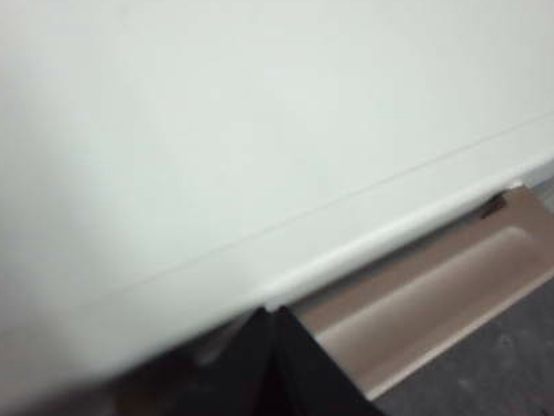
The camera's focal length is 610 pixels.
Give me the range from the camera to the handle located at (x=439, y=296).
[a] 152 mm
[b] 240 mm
[a] 152 mm
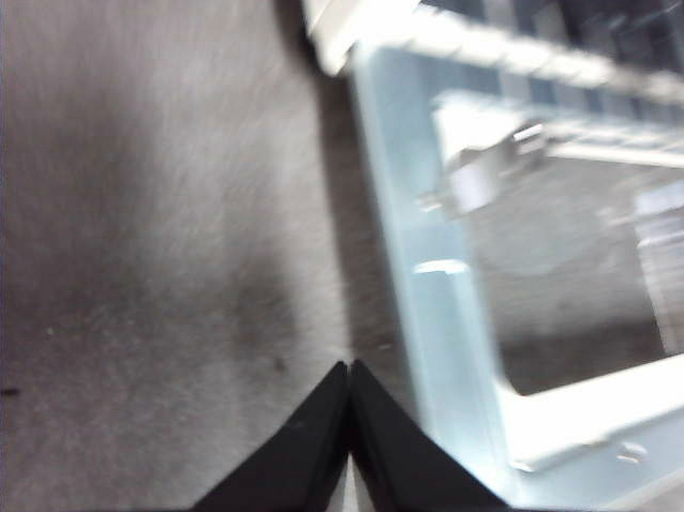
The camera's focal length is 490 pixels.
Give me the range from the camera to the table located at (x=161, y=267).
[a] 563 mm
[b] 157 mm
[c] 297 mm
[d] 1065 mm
[b] 157 mm
